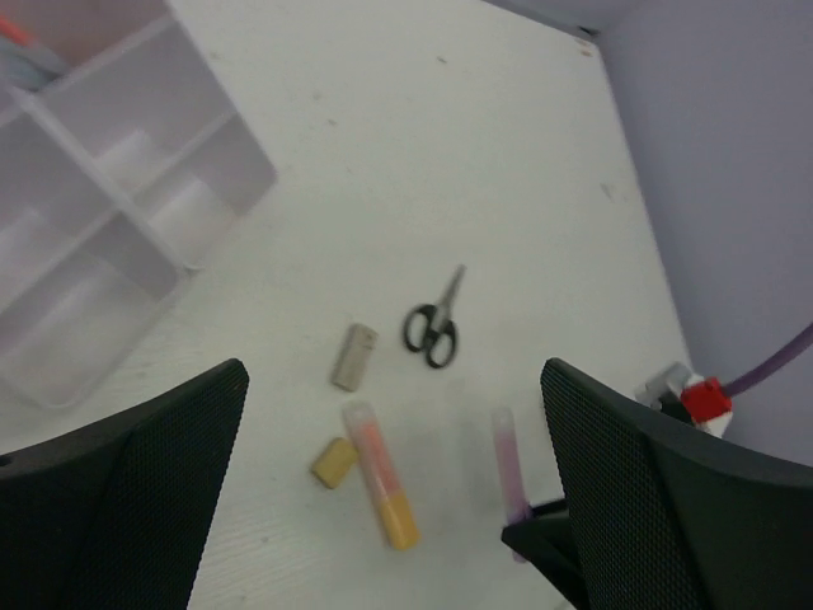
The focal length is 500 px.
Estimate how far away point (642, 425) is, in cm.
9.4
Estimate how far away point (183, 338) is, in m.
0.339
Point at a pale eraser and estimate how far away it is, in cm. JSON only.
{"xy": [360, 343], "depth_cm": 41.1}
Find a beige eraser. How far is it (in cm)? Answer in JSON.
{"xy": [339, 456], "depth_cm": 37.2}
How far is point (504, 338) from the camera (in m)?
0.519
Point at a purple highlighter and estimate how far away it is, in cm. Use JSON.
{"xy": [517, 511], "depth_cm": 39.1}
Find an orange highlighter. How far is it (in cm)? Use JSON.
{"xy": [390, 501], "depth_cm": 38.3}
